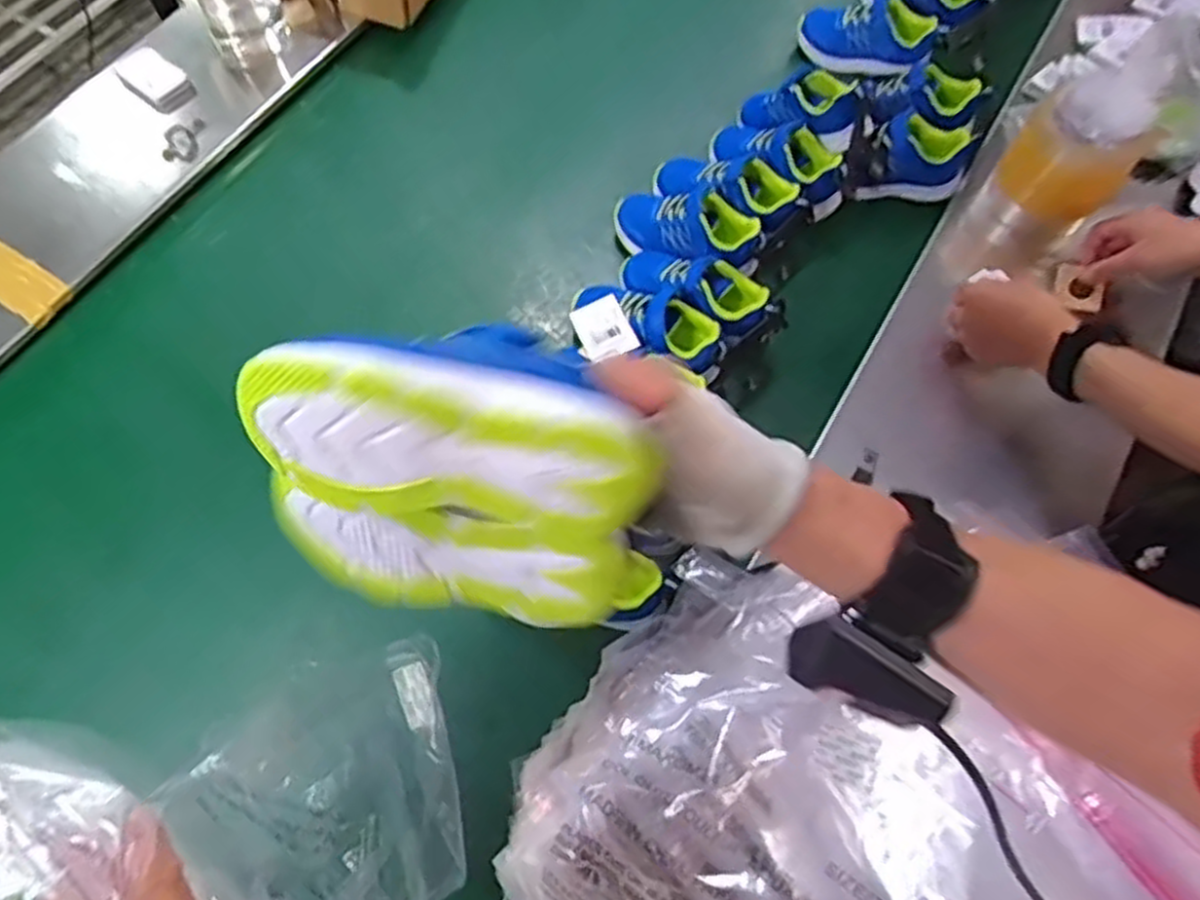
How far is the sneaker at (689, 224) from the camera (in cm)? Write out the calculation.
Edge pixels: (615, 212), (764, 234)
True size parallel to the image plane ≈ 17.3 cm
Size in the image = sqrt((764 - 615)^2 + (234 - 212)^2) = 151 px
Focal length ≈ 780 px
Depth = focal length * true size / size in the image = 780 * 17.3 / 151 = 89.4 cm
